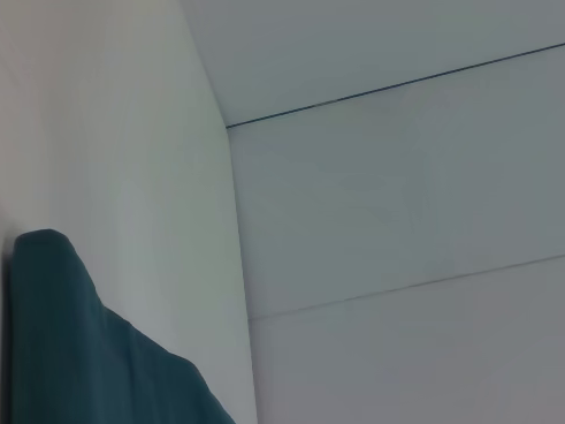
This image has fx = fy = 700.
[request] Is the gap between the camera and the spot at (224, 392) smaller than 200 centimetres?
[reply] yes
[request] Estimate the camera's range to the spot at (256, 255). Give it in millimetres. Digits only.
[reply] 1088
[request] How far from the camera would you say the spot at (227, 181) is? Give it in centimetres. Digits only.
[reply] 110.7
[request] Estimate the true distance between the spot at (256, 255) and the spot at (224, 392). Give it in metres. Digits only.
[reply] 0.355
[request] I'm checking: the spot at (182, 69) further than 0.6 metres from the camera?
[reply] yes
